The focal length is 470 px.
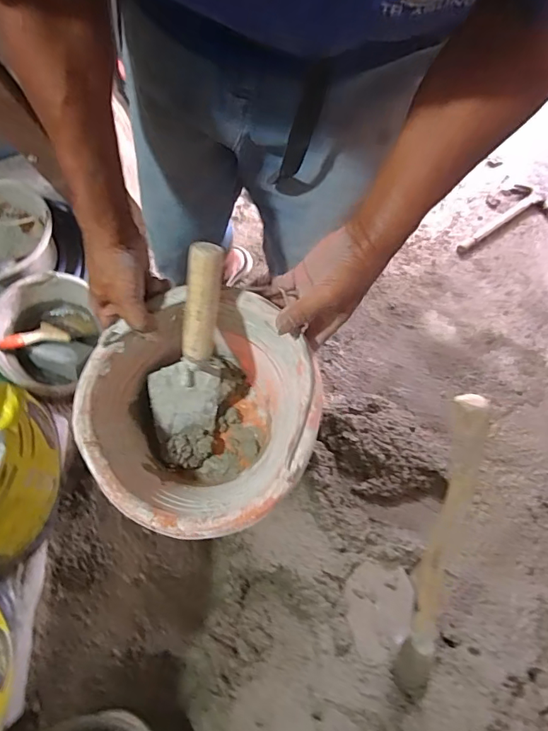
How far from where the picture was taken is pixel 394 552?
103.4cm

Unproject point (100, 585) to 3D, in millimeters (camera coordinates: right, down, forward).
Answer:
(-380, 481, 949)

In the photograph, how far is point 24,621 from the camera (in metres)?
0.832

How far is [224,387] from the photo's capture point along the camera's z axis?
0.606 m

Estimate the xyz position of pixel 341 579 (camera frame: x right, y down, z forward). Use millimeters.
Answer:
(132, 453, 982)

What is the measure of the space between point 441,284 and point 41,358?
3.254ft

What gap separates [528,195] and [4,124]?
1.250m

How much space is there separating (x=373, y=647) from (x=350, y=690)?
3.58 inches

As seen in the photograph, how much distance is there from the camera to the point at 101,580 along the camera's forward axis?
3.128 feet

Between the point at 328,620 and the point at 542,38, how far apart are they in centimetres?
94.6

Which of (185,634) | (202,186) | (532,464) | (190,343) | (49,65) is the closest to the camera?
(49,65)

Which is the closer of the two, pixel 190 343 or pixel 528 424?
pixel 190 343

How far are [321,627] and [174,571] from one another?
0.319 meters

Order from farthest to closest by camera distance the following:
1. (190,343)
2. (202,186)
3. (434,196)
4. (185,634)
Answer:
(185,634), (202,186), (190,343), (434,196)

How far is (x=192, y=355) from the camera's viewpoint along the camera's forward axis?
513 mm

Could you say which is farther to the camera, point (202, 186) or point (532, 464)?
point (532, 464)

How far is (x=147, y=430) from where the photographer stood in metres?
0.576

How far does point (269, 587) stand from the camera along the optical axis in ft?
3.216

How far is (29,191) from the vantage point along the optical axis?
3.566 feet

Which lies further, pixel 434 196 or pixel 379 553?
pixel 379 553

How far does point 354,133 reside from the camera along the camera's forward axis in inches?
22.01

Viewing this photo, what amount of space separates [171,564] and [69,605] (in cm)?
23.3

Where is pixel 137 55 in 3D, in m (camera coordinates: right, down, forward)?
(-0.141, -0.305, 0.474)
